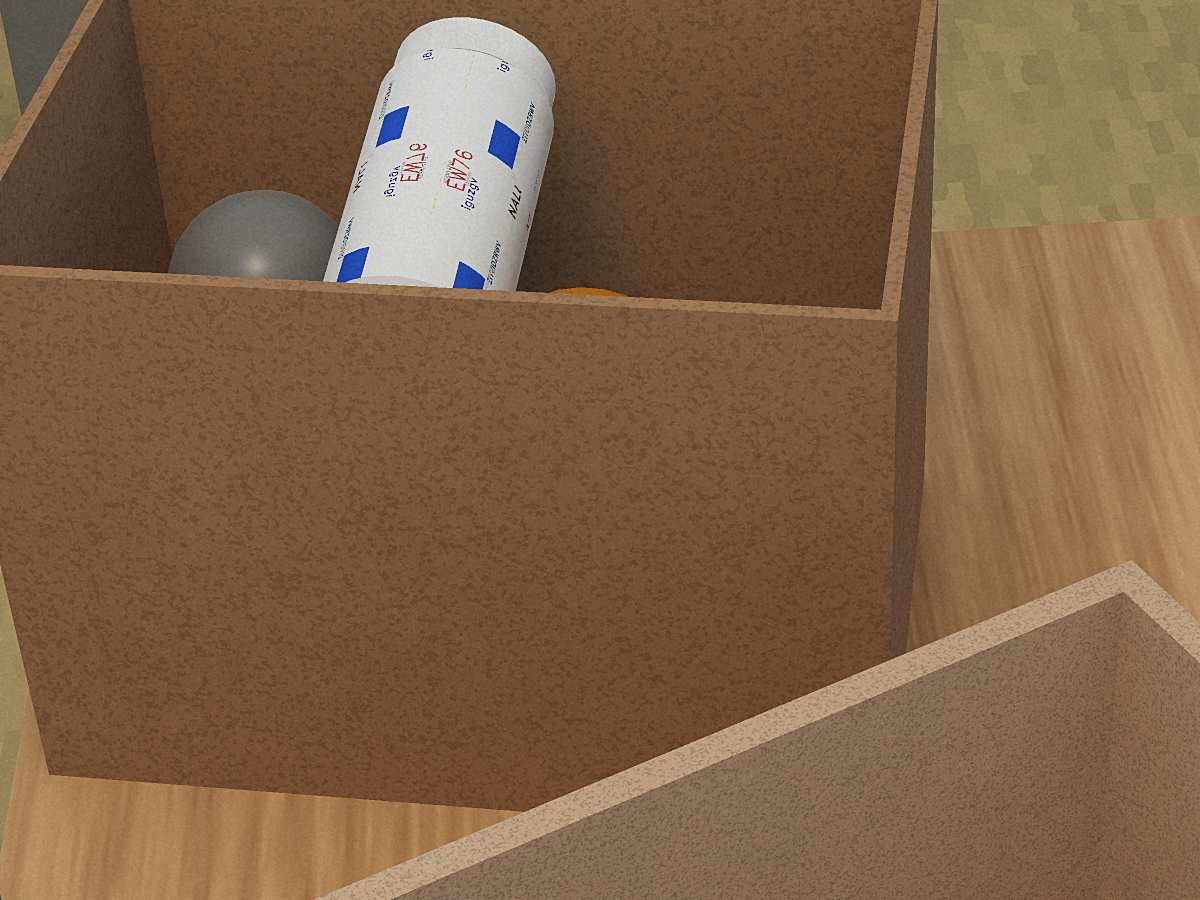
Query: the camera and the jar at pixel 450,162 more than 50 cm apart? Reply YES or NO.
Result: YES
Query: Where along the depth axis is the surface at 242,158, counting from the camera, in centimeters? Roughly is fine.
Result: About 109 cm from the camera.
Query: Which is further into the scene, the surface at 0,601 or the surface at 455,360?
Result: The surface at 0,601, it's more distant.
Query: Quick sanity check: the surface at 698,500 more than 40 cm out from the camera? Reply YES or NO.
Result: YES
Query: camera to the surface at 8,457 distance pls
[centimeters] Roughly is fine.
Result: Around 94 cm.
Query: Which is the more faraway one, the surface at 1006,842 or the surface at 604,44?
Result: The surface at 604,44 is farther.
